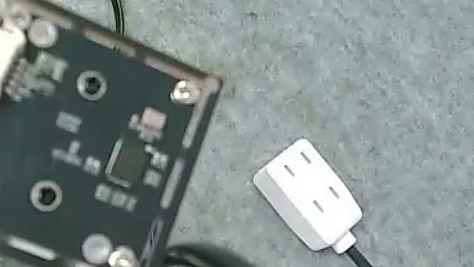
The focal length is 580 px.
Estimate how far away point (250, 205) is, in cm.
28.8
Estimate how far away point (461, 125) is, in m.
0.34
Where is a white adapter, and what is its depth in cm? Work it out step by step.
Pixel: (300, 186)
Opposite edges: (277, 157), (349, 246)
Span in pixels = sqrt((349 - 277)^2 + (246 - 157)^2) = 114 px
Physical span: about 5.6 cm
Distance from the camera = focal length * physical span / span in pixels = 580 * 5.6 / 114 = 28.5 cm
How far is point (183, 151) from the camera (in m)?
0.10
